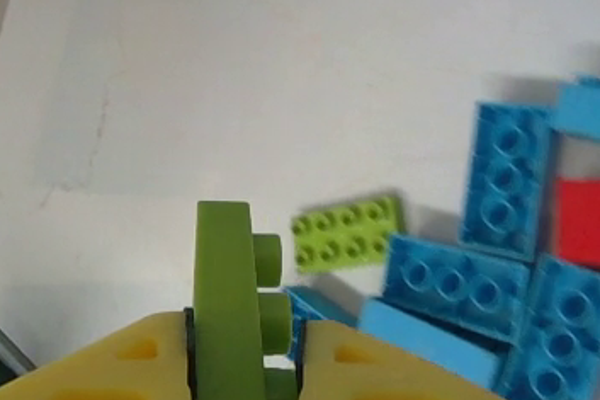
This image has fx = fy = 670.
Does dragging the light blue lego at [468, 290] leftward take it away from the middle of the image?
=> no
Which direction, left or right, would the lime green brick at [350, 234] need to go to end up on the other side of the light blue lego at [468, 290] as seen by the camera?
=> right
